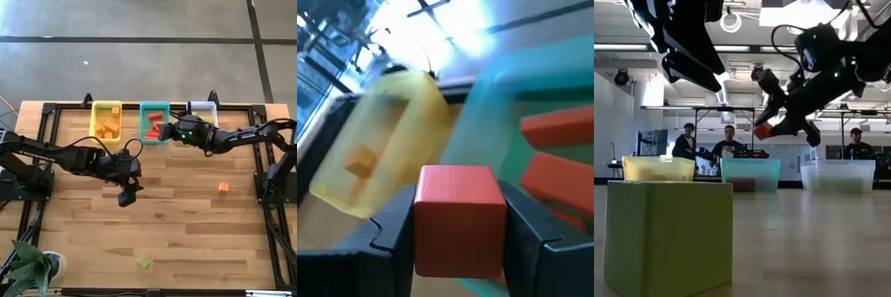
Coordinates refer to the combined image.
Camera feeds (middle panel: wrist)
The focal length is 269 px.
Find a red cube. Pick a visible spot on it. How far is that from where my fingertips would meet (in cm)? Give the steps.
Where the fingertips would meet: pixel (452, 195), depth ≈ 10.9 cm
Red cube: pixel (460, 216), depth ≈ 8.4 cm
Ahead = object depth - fingertip depth = 8.4 - 10.9 = -2.5 cm
Right of the fingertips ≈ 0.0 cm
Down from the fingertips ≈ 0.2 cm
Straight-line distance = √(ahead² + right² + down²) = √((-2.5)² + 0.0² + 0.2²) = 2.5 cm
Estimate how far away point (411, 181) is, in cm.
31.6
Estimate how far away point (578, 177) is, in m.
0.18
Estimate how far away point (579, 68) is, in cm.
21.6
